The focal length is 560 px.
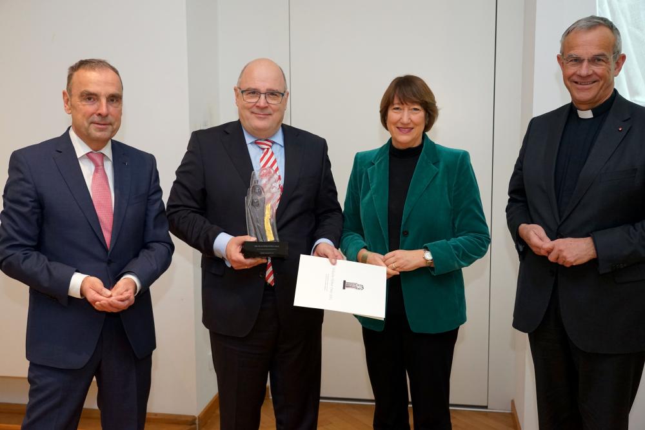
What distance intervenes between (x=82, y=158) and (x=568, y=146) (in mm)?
1875

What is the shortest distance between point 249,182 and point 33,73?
2.09 metres

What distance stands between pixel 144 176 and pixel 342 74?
6.21 feet

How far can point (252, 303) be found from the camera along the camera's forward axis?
2.22 m

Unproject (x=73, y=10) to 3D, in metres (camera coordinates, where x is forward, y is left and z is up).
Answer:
(3.38, 1.52, 1.25)

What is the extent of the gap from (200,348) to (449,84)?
237 cm

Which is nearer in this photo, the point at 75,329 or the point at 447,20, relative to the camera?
the point at 75,329

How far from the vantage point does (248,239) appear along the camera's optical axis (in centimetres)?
211

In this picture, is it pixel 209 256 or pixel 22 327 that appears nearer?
pixel 209 256

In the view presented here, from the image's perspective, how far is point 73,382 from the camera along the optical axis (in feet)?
6.79

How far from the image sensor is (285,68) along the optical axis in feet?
12.5

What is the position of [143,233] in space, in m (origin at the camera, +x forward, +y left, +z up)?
(2.27, 0.73, -0.07)

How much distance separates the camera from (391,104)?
2336 mm

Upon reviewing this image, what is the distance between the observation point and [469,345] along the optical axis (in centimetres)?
378

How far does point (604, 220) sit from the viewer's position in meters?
1.99

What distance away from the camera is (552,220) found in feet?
6.79

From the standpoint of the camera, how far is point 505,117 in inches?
141

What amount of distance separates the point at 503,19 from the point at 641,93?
106cm

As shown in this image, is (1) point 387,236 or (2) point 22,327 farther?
(2) point 22,327

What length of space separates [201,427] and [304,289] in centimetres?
196

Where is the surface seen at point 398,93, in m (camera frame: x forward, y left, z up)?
(2.30, -0.31, 0.51)
